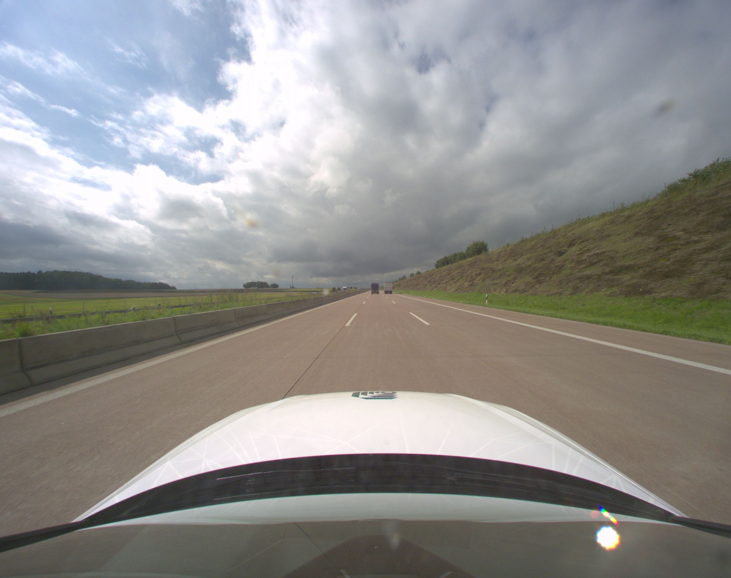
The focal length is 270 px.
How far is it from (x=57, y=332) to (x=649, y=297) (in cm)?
2210

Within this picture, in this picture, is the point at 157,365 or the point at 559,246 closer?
the point at 157,365

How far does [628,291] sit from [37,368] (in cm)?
2338

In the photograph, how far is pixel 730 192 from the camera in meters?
18.0

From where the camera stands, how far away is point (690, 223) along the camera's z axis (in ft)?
58.9

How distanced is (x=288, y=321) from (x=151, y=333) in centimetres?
638

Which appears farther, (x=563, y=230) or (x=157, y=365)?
(x=563, y=230)

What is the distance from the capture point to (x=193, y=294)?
11.7m

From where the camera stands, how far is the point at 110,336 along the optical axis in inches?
241

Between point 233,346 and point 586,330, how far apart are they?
37.2 ft

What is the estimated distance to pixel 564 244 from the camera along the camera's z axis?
103 ft

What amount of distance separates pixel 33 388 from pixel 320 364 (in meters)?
4.68

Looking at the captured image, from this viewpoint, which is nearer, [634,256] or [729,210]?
[729,210]

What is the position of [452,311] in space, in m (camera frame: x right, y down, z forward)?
(5.46, 1.56, 18.15)

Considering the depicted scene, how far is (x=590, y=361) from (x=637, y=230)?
24.9m

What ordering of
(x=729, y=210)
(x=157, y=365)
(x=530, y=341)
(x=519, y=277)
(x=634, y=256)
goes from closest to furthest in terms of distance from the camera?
1. (x=157, y=365)
2. (x=530, y=341)
3. (x=729, y=210)
4. (x=634, y=256)
5. (x=519, y=277)

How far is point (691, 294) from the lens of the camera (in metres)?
12.4

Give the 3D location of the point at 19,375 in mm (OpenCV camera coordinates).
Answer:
(-5769, 1433, 4495)

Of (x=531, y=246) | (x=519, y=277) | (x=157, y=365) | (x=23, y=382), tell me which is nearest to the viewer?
(x=23, y=382)

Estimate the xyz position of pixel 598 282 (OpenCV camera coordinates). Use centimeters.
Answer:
(1567, -33, 1882)

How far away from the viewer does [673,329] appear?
29.4 ft

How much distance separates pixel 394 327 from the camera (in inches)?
425

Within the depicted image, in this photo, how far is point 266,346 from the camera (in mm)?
7572
